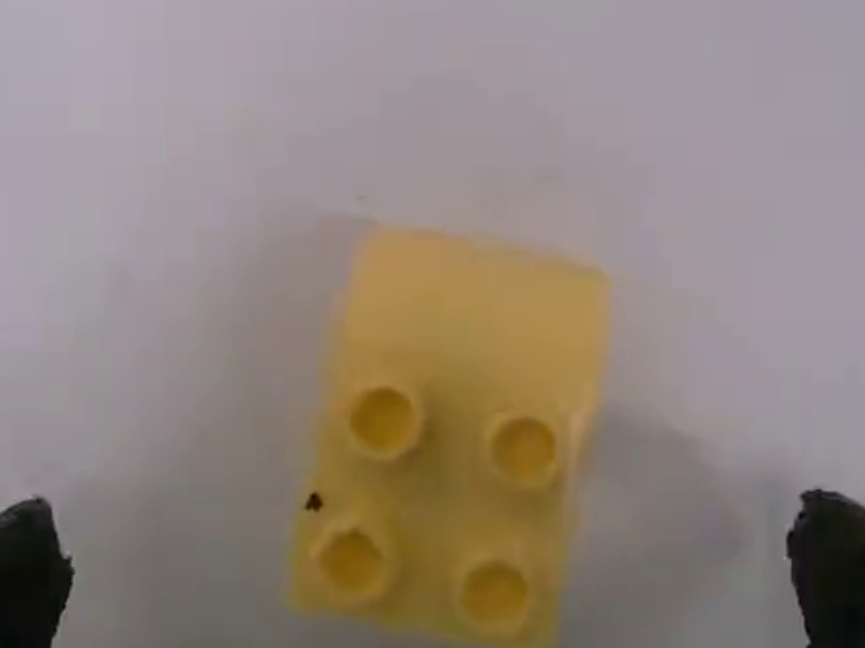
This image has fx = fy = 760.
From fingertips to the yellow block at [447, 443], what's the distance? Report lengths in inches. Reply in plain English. Straight-line range from the fingertips to the yellow block at [447, 443]: 0.6 inches.
